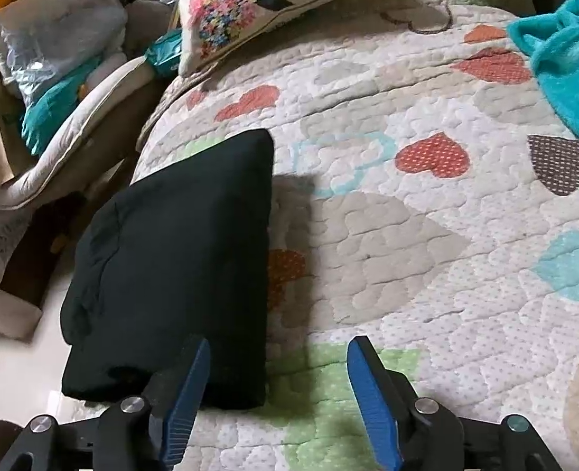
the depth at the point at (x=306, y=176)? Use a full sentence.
The camera sees the point at (x=306, y=176) at a depth of 287mm.
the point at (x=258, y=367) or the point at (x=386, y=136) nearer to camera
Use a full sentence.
For the point at (x=258, y=367) versus the point at (x=386, y=136), closer to the camera is the point at (x=258, y=367).
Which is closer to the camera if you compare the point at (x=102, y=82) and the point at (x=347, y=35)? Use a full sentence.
In the comparison between the point at (x=102, y=82) and the point at (x=347, y=35), the closer to the camera is the point at (x=347, y=35).
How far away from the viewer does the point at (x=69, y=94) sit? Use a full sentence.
The camera's distance to the point at (x=69, y=94) comes out to 550mm.
